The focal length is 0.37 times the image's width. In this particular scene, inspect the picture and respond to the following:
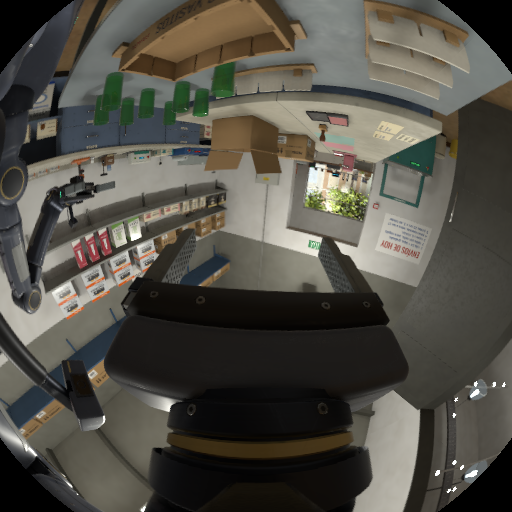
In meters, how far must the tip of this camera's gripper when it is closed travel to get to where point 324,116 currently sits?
0.635

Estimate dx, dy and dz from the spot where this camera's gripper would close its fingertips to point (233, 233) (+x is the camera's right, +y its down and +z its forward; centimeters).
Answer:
(-50.7, -49.3, 404.3)

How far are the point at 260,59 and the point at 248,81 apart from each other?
0.281 feet

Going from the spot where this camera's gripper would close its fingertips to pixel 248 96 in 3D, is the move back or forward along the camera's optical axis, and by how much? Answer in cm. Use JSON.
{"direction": "forward", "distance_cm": 29.9}

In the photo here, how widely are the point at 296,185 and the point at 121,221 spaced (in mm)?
7315

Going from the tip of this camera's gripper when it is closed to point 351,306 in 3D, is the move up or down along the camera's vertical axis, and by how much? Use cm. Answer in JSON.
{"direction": "down", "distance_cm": 3.4}

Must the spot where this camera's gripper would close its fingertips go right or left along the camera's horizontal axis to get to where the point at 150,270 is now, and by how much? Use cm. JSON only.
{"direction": "left", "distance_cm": 6.6}

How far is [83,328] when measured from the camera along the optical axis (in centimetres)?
177.1

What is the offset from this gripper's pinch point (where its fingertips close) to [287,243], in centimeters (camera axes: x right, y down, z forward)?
(61.7, -23.4, 352.0)

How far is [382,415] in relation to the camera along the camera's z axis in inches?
75.51

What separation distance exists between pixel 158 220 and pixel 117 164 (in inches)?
45.51

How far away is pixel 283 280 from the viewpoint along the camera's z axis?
407.7 centimetres

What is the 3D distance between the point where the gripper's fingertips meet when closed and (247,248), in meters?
4.030

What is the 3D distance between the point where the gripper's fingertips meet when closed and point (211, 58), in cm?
37.4

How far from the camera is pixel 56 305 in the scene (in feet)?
4.500

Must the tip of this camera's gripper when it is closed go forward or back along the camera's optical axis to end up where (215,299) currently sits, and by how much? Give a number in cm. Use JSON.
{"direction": "back", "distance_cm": 9.2}

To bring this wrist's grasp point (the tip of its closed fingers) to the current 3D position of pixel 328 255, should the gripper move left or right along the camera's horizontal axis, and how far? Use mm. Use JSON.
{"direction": "right", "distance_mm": 55}

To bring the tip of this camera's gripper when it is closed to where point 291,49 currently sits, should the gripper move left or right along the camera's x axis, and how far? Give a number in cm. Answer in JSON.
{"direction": "right", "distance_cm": 5.2}

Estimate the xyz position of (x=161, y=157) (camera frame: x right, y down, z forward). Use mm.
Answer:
(-1447, -1508, 2376)

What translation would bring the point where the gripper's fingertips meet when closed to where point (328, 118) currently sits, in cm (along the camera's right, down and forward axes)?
(24.7, -46.2, 33.5)
